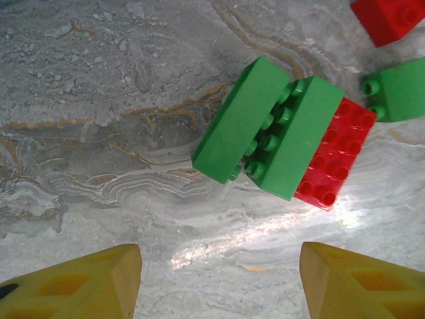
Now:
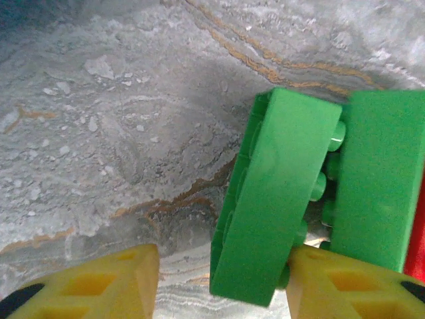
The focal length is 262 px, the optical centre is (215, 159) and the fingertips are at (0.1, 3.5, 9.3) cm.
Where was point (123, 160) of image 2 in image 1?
[139, 75]
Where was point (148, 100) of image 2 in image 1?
[164, 37]
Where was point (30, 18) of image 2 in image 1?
out of view
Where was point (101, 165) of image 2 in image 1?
[123, 75]
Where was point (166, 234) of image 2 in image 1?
[158, 133]
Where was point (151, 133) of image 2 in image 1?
[161, 60]
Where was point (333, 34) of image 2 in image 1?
[284, 22]
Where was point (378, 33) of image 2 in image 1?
[310, 27]
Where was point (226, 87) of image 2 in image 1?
[215, 40]
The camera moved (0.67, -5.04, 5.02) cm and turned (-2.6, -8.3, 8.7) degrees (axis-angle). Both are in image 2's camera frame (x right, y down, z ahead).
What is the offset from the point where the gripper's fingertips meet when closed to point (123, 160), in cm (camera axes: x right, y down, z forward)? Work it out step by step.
Same point in image 1: (139, 75)
Lens distortion: small
Corrected for the turn = (139, 75) rotated by (2.6, 8.3, -8.7) degrees = (166, 74)
Shift in y = 74 - 160 = -86 px
Pixels from centre = 74 - 159 = -85 px
Depth = (focal length × move down - pixels from centre × move ahead) / shift = (262 × (-5.04) - (-85) × 5.02) / (-86) = (-1320.48 - (-426.7)) / (-86) = -893.78 / (-86) = 10.4 cm
Right of the camera = (x - centre x) × depth / focal length = (123 - 215) × 10.4 / 262 = -3.7 cm
Down from the camera = (y - centre y) × depth / focal length = (160 - 159) × 10.4 / 262 = 0.0 cm
From the fingertips = (right, down, depth) - fingertips = (-3.7, 0.0, 10.4) - (0.1, 3.5, 9.3) = (-3.8, -3.5, 1.1) cm
Between the fingers? no
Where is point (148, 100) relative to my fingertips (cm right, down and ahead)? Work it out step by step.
Same point in image 1: (164, 37)
Lens distortion: small
Corrected for the turn = (164, 37) rotated by (2.6, 8.3, -8.7) degrees = (183, 32)
Shift in y = 32 - 100 = -68 px
Pixels from centre = 32 - 159 = -127 px
Depth = (focal length × move down - pixels from centre × move ahead) / shift = (262 × (-5.04) - (-127) × 5.02) / (-68) = (-1320.48 - (-637.54)) / (-68) = -682.94 / (-68) = 10.0 cm
Right of the camera = (x - centre x) × depth / focal length = (148 - 215) × 10.0 / 262 = -2.6 cm
Down from the camera = (y - centre y) × depth / focal length = (100 - 159) × 10.0 / 262 = -2.3 cm
From the fingertips = (right, down, depth) - fingertips = (-2.6, -2.3, 10.0) - (0.1, 3.5, 9.3) = (-2.7, -5.8, 0.7) cm
Between the fingers? no
